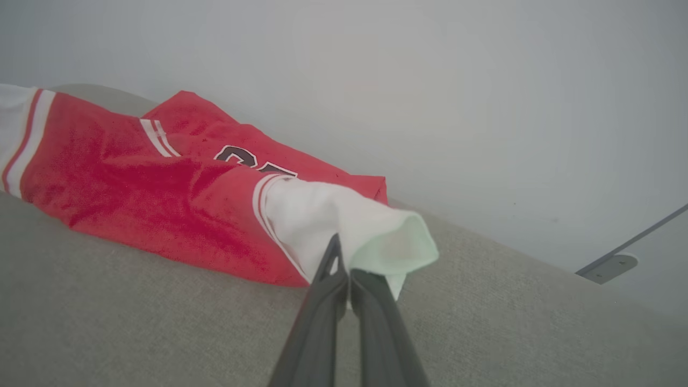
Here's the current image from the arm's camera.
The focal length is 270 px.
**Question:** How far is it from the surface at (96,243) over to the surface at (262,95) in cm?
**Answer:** 31.5

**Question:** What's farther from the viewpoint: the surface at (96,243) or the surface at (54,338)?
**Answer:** surface at (96,243)

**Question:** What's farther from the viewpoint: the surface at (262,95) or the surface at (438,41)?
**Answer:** surface at (262,95)

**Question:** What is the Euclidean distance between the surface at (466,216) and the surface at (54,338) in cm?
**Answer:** 53.7

